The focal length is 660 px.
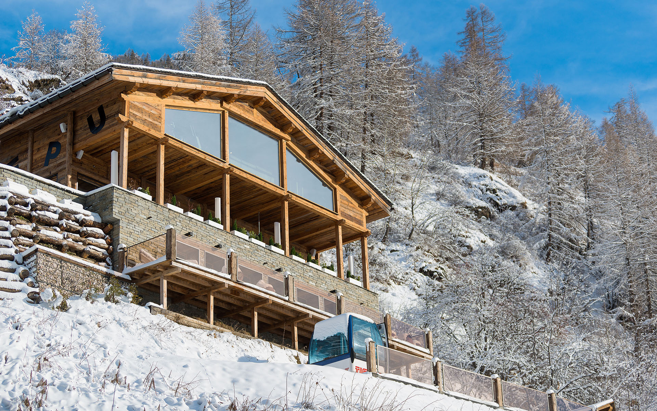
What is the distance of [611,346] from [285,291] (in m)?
15.8

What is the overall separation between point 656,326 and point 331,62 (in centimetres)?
2389

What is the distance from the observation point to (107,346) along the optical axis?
12859 millimetres

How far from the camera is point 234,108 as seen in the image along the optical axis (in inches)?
930

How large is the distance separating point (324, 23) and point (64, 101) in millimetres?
25293

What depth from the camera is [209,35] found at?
54.9 metres

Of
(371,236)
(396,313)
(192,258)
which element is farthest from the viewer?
(371,236)

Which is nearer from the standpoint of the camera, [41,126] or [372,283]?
[41,126]

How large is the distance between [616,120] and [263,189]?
55675 mm

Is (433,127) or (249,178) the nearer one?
(249,178)

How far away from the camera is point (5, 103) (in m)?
39.2

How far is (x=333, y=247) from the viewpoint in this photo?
30.0 m

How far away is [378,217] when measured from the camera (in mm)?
30797

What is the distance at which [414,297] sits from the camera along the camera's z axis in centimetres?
3388

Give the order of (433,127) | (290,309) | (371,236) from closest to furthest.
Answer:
(290,309) < (371,236) < (433,127)

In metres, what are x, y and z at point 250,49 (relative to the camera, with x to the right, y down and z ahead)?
(-6.48, -13.05, 54.81)

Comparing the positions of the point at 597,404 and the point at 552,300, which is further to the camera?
the point at 552,300

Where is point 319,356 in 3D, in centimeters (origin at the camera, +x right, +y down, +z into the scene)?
(-23, 381, 1653)

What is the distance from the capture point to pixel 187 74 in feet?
69.3

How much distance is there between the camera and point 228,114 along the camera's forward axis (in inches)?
921

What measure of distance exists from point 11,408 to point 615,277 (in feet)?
126

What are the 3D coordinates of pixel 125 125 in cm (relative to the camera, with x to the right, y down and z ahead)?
(-599, -234, 1931)

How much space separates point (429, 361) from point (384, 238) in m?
23.3
